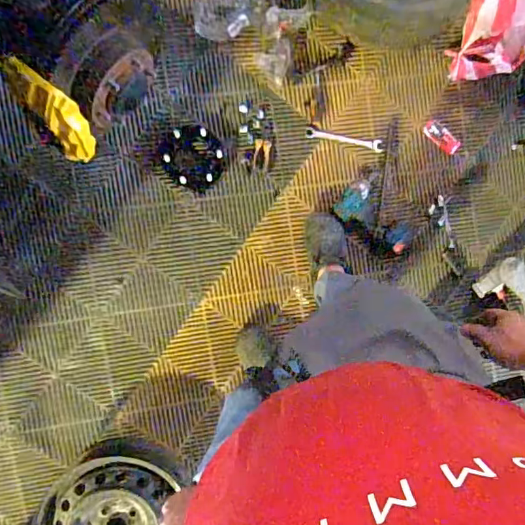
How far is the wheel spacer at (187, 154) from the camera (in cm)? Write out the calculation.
Edges: (155, 157), (228, 157)
Real size ≈ 19.9 cm
Apparent size = 228 − 155 = 73 px
Focal length ≈ 490 px
Distance = focal length × real size ÷ apparent size = 490 × 19.9 ÷ 73 = 133.6 cm
